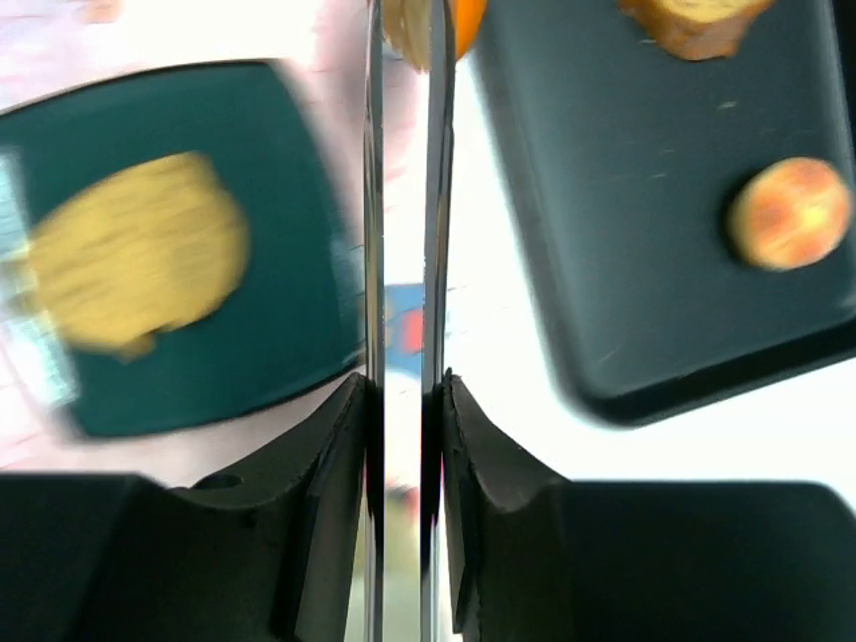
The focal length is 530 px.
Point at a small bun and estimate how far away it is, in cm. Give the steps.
Position in the image: (789, 217)
Edges: (767, 168), (814, 261)
Span in pixels = sqrt((814 - 767)^2 + (261 - 168)^2) = 104 px
True span: about 6.2 cm
Distance from the camera = focal length * true span / span in pixels = 530 * 6.2 / 104 = 31.6 cm
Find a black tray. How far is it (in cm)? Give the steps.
Position in the image: (631, 143)
Edges: (666, 54), (666, 415)
Span in pixels = 415 - 54 = 361 px
True span: about 22.0 cm
Distance from the camera = focal length * true span / span in pixels = 530 * 22.0 / 361 = 32.3 cm
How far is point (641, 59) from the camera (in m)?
0.312
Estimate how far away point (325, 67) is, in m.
0.291
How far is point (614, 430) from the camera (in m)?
0.319
